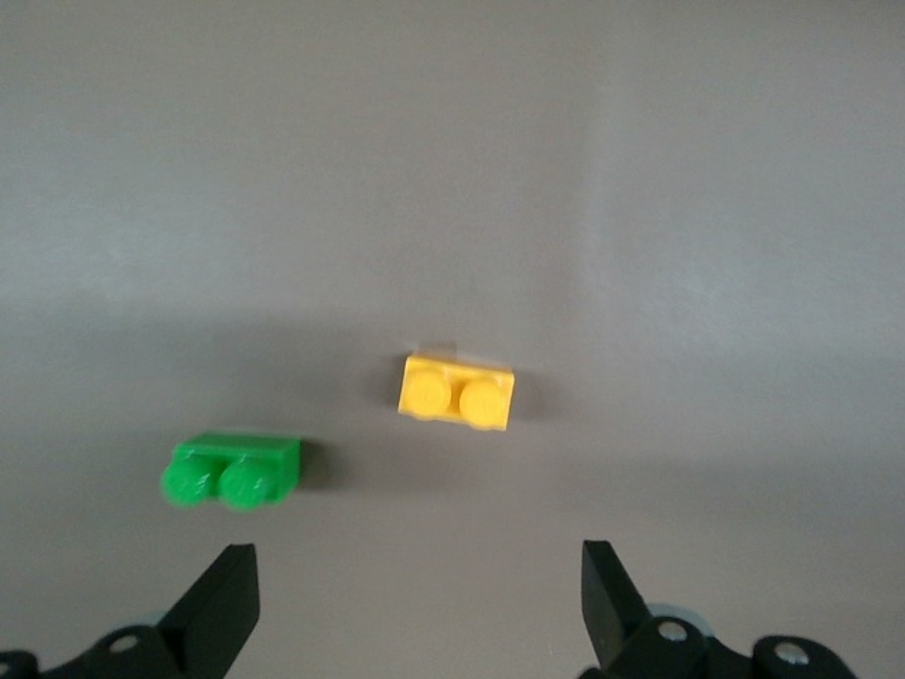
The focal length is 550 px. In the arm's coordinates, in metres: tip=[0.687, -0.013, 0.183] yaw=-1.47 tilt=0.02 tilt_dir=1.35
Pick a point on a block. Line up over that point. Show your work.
Block: pixel (447, 389)
Spot straight below the gripper: (445, 419)
Error right in the picture ≈ 0.003 m
Error up in the picture ≈ 0.027 m
Picture right, in the arm's axes = (cos(yaw), sin(yaw)) = (cos(-1.47), sin(-1.47)) = (0.101, -0.995)
Picture up, in the arm's axes = (-sin(yaw), cos(yaw)) = (0.995, 0.101)
Move = error right * picture right + error up * picture up = 0.003 * (0.101, -0.995) + 0.027 * (0.995, 0.101) = (0.027, 0.000) m
Goal = tip + move = (0.687, -0.013) + (0.027, 0.000) = (0.714, -0.013) m
Length of the move = sqrt(0.027^2 + 0.000^2) = 0.027 m
Lined up before moving (within 0.02 m)? 0.027 >= 0.02, so no
